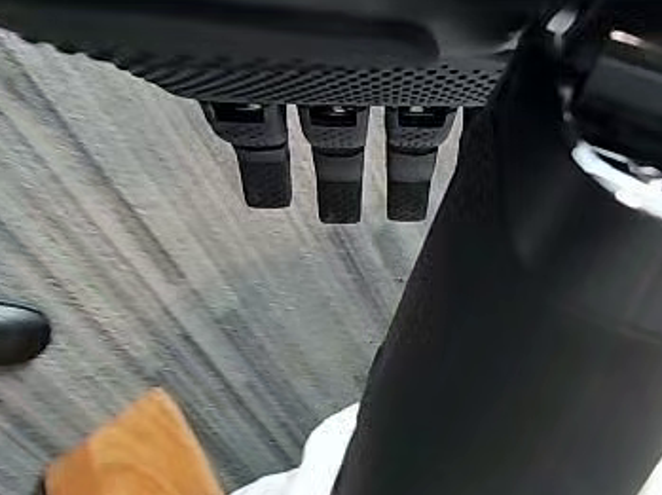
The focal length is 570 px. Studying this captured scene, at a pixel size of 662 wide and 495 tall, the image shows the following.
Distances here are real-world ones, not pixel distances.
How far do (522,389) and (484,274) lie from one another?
0.051 feet

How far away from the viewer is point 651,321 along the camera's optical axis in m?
0.06

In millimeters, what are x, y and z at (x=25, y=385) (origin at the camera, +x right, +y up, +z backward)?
(-332, -151, -691)

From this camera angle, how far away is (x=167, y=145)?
0.67m

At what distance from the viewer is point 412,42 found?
6.6cm

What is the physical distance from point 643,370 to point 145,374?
750mm

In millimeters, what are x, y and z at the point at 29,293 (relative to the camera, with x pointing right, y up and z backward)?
(-316, -46, -658)

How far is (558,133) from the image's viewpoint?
62mm

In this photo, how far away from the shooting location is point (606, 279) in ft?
0.20

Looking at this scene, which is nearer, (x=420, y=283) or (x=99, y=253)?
(x=420, y=283)

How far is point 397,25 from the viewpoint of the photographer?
0.06m

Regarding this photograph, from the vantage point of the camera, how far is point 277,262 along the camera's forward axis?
0.79 meters

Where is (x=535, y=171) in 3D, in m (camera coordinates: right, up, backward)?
(0.024, 0.009, -0.064)

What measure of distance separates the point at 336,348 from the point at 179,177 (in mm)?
368

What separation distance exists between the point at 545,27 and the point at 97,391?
0.76m

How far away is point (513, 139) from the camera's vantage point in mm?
66

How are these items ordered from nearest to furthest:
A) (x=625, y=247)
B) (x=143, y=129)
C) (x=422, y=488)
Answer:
1. (x=625, y=247)
2. (x=422, y=488)
3. (x=143, y=129)

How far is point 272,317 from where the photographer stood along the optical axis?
2.678 feet

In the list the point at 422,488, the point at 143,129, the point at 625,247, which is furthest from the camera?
the point at 143,129

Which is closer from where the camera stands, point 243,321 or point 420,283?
point 420,283

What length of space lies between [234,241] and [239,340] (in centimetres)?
14.5

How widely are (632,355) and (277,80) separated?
0.208 ft

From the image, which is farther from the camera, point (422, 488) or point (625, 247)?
point (422, 488)
